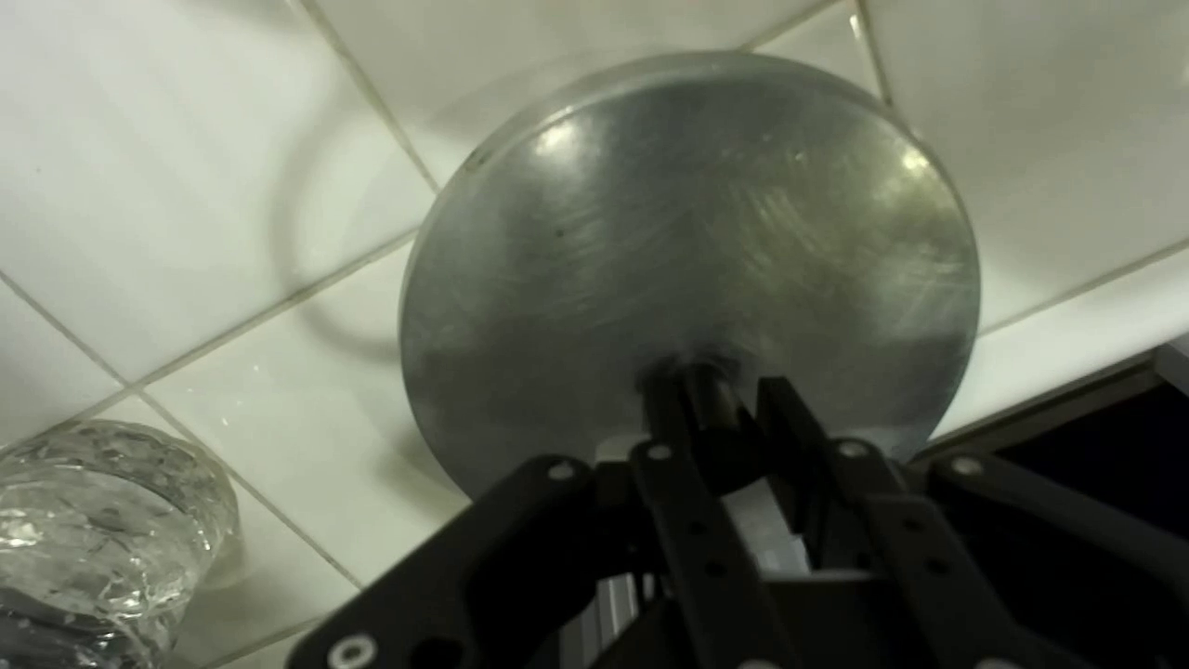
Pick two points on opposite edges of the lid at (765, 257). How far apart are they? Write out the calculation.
Actual size ~ 13.5 cm
Endpoints: (401, 291), (975, 239)
Apparent size = sqrt((975 - 401)**2 + (291 - 239)**2) = 576 px
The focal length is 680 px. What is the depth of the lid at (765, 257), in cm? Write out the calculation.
Distance from the camera = focal length * actual size / apparent size = 680 * 13.5 / 576 = 15.9 cm
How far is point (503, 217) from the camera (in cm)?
15.3
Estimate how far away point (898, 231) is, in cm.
15.7
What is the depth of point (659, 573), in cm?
9.9
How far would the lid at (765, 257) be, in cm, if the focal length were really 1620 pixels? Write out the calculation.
Distance from the camera = focal length * actual size / apparent size = 1620 * 13.5 / 576 = 38.0 cm
